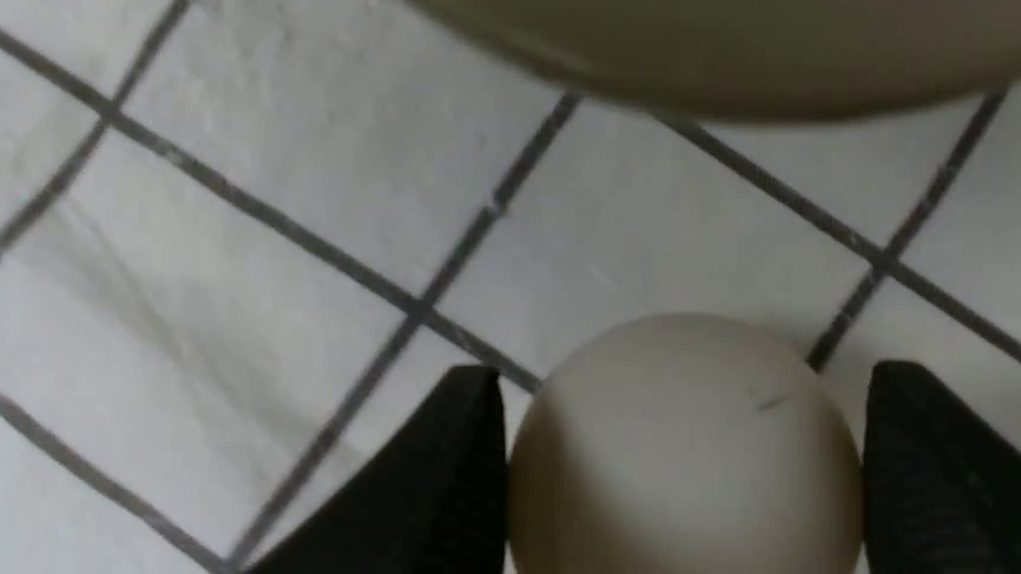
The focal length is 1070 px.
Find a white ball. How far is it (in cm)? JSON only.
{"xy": [684, 472], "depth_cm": 9.7}
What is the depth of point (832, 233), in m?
0.138
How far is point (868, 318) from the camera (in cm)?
13.8
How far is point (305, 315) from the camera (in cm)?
13.6
